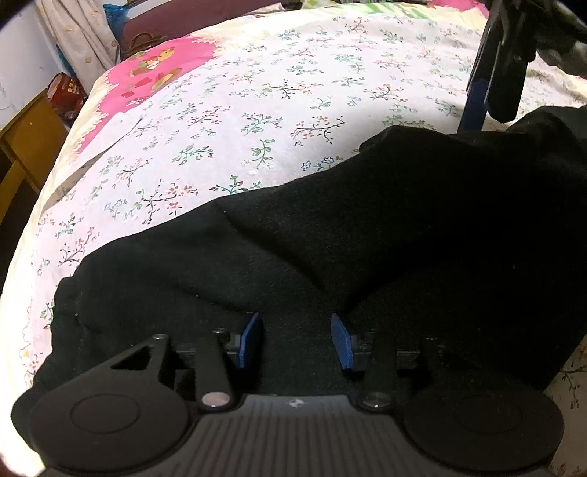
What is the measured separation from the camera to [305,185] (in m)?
0.142

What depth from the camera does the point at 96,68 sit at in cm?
108.4

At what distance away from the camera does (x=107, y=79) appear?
49.1 cm

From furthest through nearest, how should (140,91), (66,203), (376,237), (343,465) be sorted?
(140,91) → (66,203) → (376,237) → (343,465)

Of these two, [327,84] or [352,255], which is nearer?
[352,255]

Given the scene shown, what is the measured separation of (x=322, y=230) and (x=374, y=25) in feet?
1.756

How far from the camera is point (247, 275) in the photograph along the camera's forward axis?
141 mm

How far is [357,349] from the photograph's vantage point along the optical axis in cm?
9.3

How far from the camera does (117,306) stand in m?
0.137

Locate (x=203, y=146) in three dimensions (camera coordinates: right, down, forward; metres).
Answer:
(-0.099, -0.116, 0.272)

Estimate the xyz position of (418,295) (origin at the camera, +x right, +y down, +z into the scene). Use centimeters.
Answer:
(6.6, 2.3, 13.1)

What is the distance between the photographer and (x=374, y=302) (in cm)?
13.2

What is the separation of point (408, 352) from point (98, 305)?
6.71 inches

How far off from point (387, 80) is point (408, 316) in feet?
1.057

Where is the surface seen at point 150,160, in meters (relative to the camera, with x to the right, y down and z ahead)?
(-0.169, -0.110, 0.277)

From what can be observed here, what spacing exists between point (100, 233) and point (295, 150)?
0.218 m

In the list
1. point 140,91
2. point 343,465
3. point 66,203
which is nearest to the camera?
point 343,465

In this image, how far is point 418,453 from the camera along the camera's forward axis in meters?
0.040

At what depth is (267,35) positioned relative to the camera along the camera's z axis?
1.319 ft

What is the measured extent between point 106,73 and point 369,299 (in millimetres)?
884

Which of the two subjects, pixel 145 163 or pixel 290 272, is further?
pixel 145 163

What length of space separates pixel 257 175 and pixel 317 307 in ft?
0.489

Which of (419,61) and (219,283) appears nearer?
(219,283)
